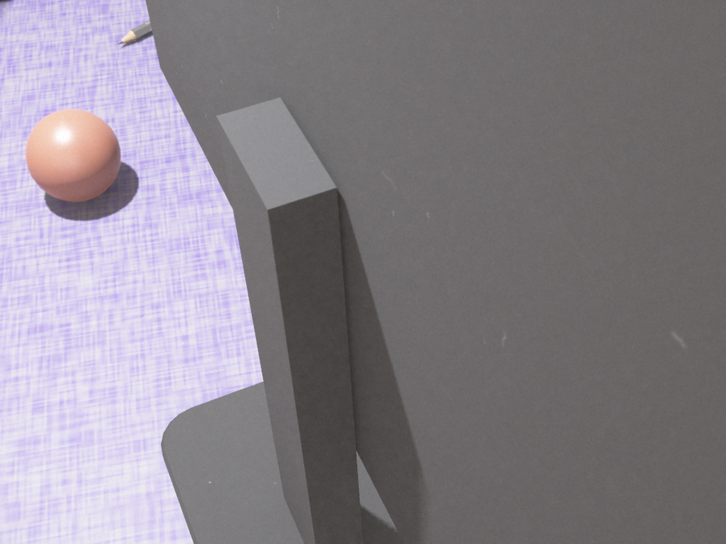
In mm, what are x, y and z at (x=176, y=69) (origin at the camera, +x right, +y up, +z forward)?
(-112, 121, 618)

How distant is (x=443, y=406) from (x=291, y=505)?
0.26 m

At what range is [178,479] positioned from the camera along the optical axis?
0.58 m

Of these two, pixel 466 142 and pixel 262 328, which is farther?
pixel 262 328

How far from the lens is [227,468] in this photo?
23.19 inches

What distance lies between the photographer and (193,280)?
703 mm

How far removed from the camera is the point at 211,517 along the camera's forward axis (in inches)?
22.36

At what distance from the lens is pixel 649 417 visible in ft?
0.64

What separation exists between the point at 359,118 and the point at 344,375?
14.8 centimetres

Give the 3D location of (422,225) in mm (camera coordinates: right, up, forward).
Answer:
(16, 13, 282)

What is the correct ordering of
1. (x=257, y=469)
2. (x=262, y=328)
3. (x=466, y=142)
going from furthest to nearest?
1. (x=257, y=469)
2. (x=262, y=328)
3. (x=466, y=142)

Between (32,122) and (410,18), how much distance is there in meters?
0.65

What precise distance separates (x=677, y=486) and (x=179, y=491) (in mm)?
429

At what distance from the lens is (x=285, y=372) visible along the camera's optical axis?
16.56 inches

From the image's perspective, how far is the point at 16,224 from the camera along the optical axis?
2.452ft

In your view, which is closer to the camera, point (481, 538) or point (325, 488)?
point (481, 538)

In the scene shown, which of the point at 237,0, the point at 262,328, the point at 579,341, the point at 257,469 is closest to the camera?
the point at 579,341

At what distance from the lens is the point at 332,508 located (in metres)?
0.49

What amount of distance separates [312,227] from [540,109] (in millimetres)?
171

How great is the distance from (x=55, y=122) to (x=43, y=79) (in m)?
0.17

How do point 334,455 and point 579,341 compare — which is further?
point 334,455

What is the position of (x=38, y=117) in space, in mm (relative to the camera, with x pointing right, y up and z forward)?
(-262, 125, 832)

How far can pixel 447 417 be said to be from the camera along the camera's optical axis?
31.9 cm
